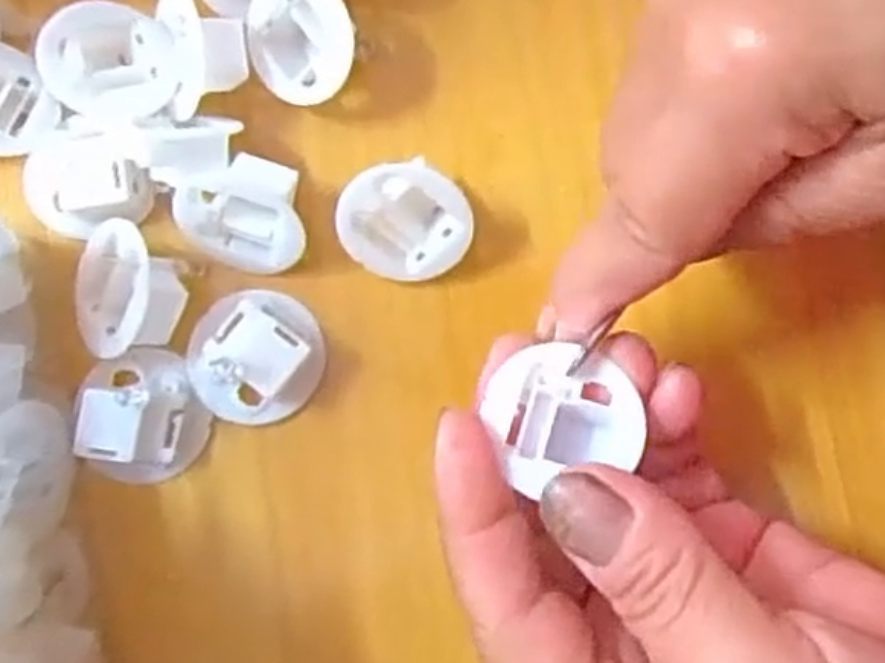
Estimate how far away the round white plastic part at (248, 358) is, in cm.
25.0
